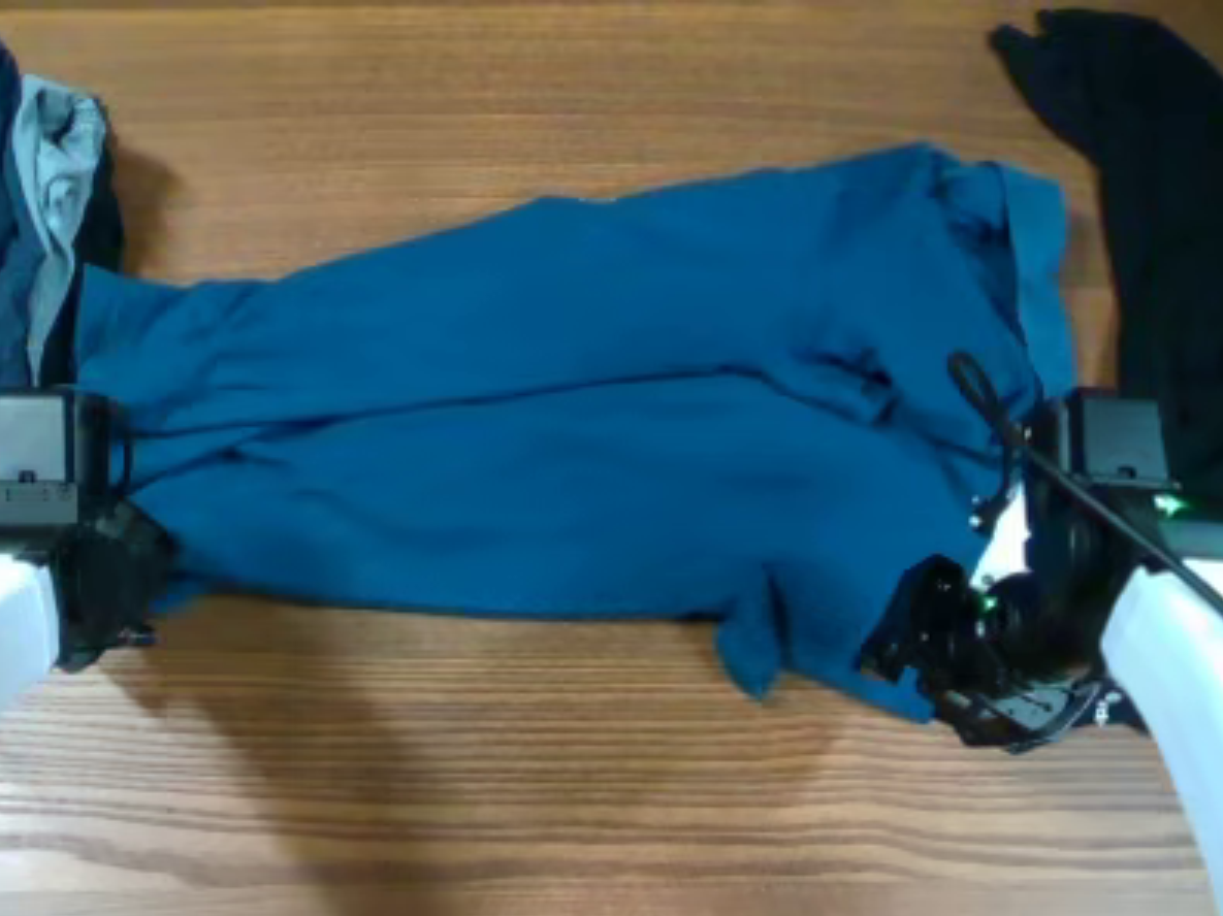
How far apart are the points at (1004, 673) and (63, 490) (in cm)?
48.1
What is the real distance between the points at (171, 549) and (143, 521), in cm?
2.3
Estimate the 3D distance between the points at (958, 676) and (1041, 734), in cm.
5.4
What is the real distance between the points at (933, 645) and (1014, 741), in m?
0.07
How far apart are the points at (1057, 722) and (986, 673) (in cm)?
6.0
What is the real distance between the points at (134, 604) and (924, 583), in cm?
44.6
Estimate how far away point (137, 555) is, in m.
0.83
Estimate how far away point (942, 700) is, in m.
0.76
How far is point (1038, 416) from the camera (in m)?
0.70
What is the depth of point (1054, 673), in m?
0.69
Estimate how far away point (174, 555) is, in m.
0.83
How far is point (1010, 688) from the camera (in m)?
0.72
